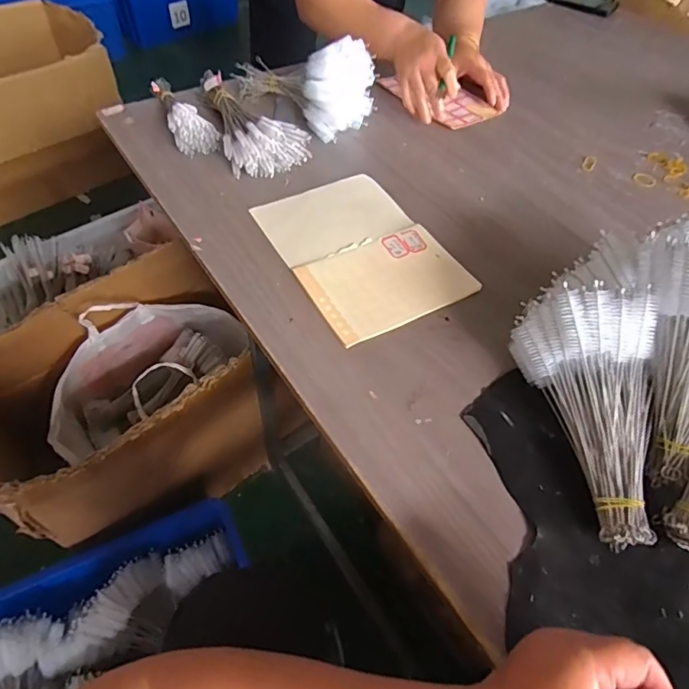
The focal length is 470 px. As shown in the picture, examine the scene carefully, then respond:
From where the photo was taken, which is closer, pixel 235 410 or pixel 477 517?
pixel 477 517

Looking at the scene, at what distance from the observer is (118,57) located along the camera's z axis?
6.991 ft

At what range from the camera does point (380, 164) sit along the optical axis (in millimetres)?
709

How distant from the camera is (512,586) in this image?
37.2 centimetres

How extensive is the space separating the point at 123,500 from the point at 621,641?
0.74 meters

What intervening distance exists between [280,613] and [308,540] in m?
0.14

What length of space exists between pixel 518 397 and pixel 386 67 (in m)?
0.66

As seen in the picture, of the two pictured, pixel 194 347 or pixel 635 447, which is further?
pixel 194 347

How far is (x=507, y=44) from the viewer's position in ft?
3.16

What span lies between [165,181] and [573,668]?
66.8cm

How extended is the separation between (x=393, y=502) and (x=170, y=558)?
550 millimetres

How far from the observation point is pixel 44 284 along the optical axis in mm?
1017

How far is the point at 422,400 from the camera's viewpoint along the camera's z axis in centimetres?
46.8

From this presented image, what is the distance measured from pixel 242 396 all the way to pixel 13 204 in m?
1.27

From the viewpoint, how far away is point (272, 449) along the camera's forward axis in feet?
3.43

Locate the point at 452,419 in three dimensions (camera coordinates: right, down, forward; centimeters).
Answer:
(10.4, 7.3, 45.6)

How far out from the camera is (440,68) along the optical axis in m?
0.72

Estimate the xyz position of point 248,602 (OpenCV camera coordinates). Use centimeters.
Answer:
(-19.1, 51.3, 94.1)

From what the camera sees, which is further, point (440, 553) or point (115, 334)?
point (115, 334)

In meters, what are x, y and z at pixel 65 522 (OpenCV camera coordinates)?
(-0.421, 0.269, 0.716)

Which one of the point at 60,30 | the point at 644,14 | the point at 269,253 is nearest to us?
the point at 269,253

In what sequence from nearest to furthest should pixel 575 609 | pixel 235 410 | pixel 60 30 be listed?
pixel 575 609 < pixel 235 410 < pixel 60 30

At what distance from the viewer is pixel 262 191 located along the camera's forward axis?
0.64m
